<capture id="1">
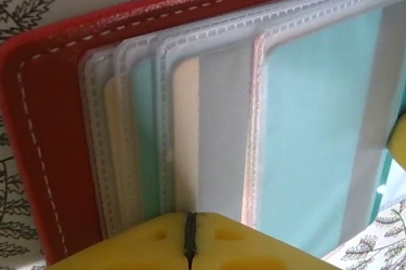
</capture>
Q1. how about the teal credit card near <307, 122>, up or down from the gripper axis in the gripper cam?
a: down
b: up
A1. b

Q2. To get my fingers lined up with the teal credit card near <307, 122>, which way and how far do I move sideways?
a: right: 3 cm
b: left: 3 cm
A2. a

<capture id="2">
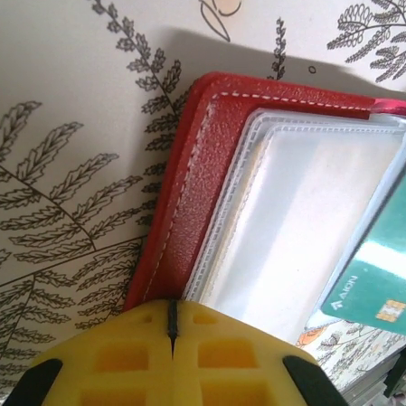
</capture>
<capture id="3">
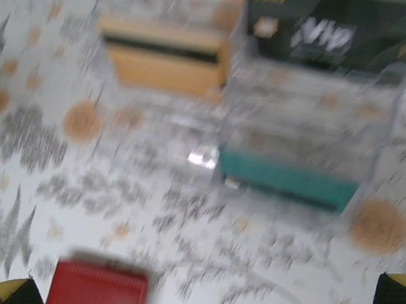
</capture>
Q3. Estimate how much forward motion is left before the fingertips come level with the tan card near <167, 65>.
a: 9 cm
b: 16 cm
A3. b

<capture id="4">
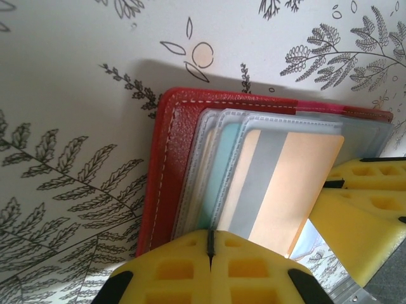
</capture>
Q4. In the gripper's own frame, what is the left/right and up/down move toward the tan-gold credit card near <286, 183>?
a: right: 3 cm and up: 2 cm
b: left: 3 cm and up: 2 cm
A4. a

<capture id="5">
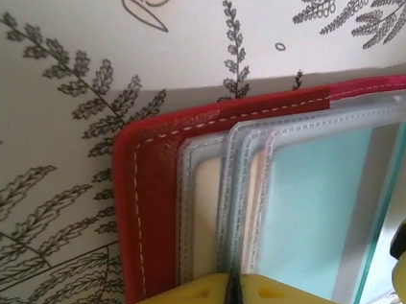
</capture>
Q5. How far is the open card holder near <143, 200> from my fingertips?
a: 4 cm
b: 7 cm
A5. a

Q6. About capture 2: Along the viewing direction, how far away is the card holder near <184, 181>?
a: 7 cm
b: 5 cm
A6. a

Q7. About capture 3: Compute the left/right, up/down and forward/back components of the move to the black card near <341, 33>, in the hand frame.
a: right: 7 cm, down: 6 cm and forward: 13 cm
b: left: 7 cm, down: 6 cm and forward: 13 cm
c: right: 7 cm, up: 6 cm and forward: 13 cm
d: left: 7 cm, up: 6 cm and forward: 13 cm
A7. c

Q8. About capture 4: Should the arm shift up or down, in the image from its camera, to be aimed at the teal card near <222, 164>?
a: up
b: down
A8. a

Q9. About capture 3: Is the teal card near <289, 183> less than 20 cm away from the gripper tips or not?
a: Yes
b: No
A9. a

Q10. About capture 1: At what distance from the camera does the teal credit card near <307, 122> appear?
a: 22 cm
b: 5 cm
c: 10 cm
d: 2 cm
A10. c

